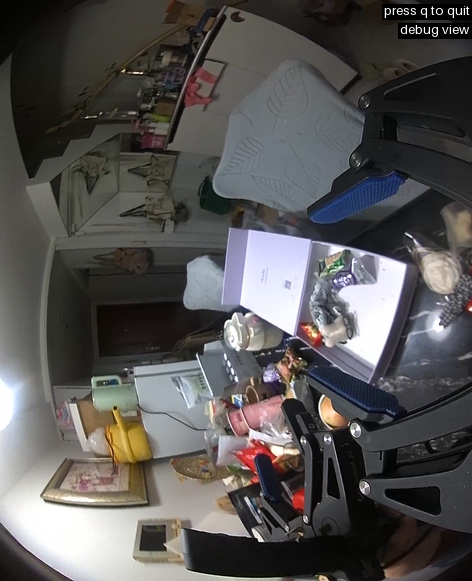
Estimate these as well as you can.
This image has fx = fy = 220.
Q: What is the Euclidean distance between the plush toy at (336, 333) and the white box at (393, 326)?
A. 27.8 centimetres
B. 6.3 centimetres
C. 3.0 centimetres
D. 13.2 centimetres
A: D
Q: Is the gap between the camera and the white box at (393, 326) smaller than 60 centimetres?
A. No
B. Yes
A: B
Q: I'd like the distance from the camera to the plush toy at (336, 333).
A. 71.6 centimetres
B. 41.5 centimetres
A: B
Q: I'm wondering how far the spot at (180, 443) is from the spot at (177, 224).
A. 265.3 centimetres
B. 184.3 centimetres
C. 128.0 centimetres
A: B
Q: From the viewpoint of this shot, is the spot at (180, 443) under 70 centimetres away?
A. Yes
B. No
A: B
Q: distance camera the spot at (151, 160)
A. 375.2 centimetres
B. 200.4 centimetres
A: B
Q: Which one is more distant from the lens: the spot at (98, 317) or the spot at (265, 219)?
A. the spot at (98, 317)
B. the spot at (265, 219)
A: A
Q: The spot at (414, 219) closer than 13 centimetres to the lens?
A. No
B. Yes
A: A
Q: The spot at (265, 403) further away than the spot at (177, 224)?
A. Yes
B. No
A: B
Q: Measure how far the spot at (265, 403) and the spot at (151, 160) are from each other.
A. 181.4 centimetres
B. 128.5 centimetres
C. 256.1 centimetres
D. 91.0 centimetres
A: C
